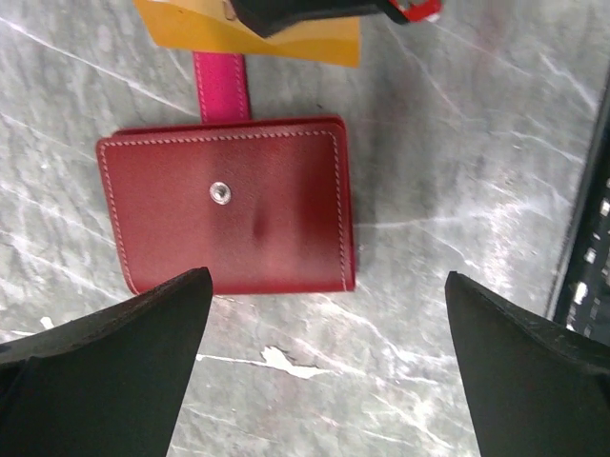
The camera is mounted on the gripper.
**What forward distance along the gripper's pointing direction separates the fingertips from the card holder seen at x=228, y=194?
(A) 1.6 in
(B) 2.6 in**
(A)

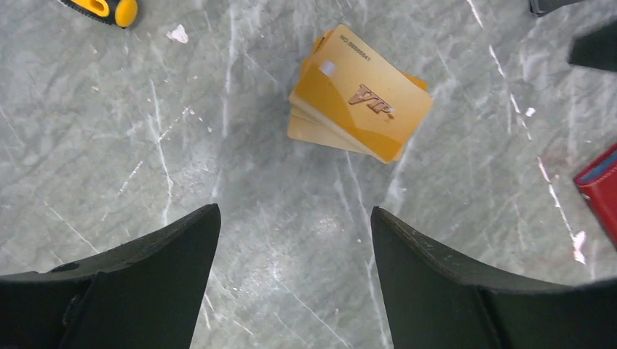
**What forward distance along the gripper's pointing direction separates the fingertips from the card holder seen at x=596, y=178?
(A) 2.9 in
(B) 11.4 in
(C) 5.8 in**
(A)

